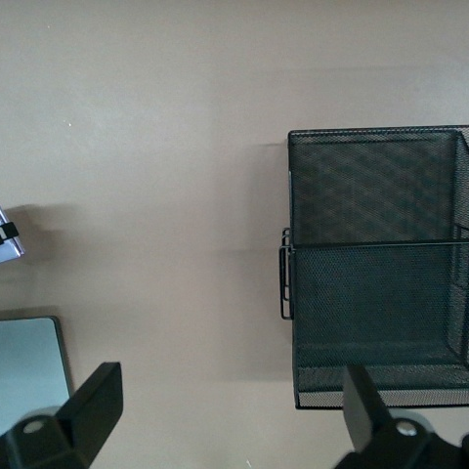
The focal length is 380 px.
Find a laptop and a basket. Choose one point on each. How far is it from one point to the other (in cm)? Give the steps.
Laptop: at (6, 365), depth ≈ 61.7 cm
Basket: at (397, 261), depth ≈ 56.7 cm
Gap in the image plane ≈ 64.9 cm
Depth gap = 61.7 - 56.7 = 5.0 cm
Total distance = sqrt(gap in the image plane^2 + depth gap^2) = sqrt(64.9^2 + 5.0^2) = 65.1 cm
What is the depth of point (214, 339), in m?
0.603
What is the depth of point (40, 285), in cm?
59.8
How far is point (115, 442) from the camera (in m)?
0.641
